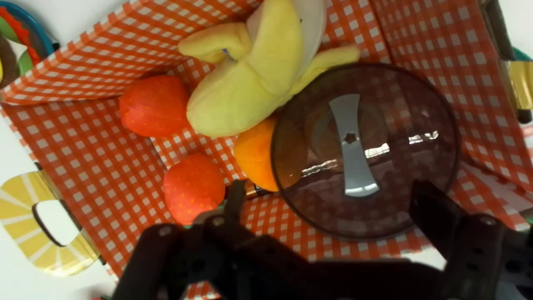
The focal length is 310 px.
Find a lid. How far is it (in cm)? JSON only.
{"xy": [365, 129], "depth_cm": 18.4}
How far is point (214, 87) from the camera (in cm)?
20.2
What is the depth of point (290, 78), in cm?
18.8
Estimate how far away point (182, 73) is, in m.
0.253
